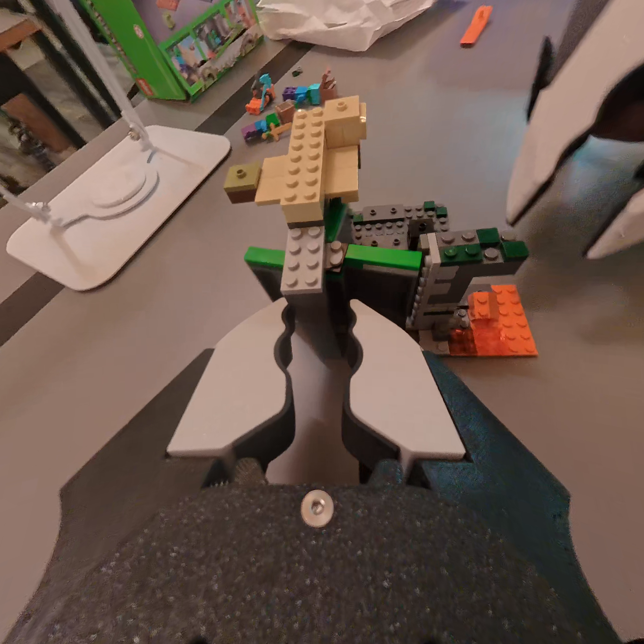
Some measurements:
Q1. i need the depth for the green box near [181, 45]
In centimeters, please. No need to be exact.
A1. 34 centimeters.

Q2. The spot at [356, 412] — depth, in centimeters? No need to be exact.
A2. 7 centimeters.

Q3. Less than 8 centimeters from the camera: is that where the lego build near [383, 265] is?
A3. No.

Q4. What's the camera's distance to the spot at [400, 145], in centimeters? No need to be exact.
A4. 26 centimeters.

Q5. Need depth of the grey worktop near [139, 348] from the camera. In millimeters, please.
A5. 205 millimeters.

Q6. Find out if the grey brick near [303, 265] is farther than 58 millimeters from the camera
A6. Yes.

